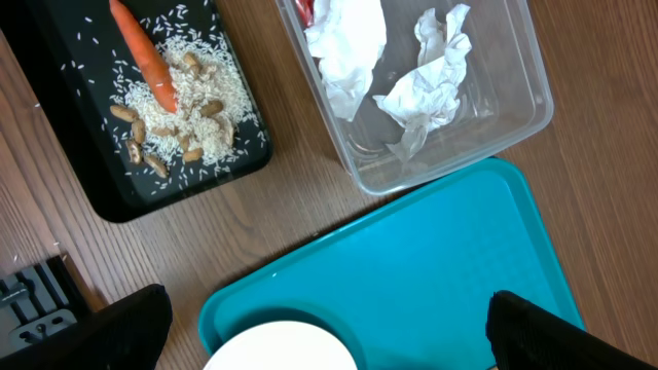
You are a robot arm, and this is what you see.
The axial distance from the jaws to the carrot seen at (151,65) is 268 mm.
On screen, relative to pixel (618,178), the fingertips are lower.
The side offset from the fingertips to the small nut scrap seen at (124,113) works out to 213 mm left.
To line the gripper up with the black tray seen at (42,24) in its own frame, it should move 286 mm left and 72 mm up.
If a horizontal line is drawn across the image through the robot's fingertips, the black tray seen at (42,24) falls above it.
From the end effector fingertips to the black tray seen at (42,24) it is 417 mm.
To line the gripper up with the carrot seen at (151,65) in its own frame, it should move 173 mm left and 36 mm up.
